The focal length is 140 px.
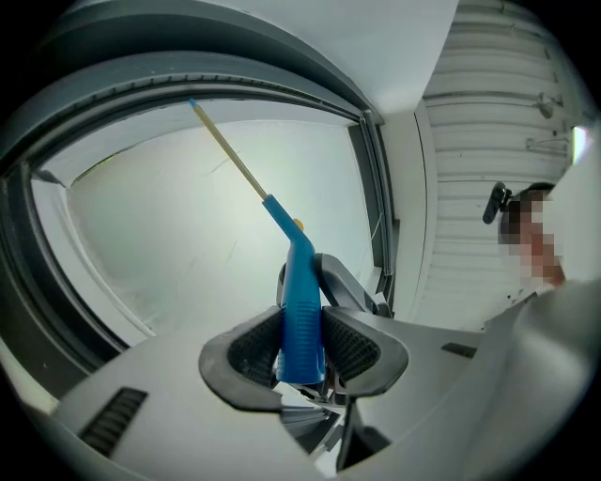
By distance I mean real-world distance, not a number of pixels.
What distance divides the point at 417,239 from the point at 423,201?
0.398 m

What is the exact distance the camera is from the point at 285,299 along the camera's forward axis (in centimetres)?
10.5

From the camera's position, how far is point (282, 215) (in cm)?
13.3

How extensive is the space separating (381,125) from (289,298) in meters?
1.362

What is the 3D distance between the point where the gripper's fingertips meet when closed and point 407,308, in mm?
2519

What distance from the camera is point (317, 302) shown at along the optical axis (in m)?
0.105

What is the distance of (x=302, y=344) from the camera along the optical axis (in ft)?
0.282

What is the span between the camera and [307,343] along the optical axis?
0.087 m

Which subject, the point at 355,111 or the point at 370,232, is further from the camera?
the point at 370,232

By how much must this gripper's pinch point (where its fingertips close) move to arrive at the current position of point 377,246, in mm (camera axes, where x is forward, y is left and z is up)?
(608, -406, 13)

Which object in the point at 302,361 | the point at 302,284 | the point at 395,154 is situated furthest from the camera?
the point at 395,154

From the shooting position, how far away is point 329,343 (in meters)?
0.092

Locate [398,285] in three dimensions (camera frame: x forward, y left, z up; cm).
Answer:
(160.9, -128.7, -60.7)

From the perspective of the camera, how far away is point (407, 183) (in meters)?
1.001

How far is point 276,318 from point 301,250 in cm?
5.9

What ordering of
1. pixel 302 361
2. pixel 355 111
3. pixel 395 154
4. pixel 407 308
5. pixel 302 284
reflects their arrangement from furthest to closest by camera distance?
1. pixel 407 308
2. pixel 395 154
3. pixel 355 111
4. pixel 302 284
5. pixel 302 361

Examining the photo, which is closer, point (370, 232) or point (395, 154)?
point (370, 232)

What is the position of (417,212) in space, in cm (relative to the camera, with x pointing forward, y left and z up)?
(107.9, -106.8, 24.3)

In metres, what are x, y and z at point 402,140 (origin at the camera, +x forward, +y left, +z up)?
(0.833, -0.789, 0.770)

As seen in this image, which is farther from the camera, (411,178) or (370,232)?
(411,178)

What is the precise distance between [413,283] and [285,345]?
206.1 cm

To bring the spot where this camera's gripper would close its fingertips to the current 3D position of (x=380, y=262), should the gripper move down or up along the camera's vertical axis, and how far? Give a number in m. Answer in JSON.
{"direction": "down", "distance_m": 0.083}

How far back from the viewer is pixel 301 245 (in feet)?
0.419

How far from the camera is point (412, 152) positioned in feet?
2.756

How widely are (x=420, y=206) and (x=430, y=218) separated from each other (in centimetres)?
16.5

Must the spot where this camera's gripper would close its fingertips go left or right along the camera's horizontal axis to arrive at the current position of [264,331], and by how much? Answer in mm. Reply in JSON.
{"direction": "left", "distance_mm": 32}

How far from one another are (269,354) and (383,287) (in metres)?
0.804
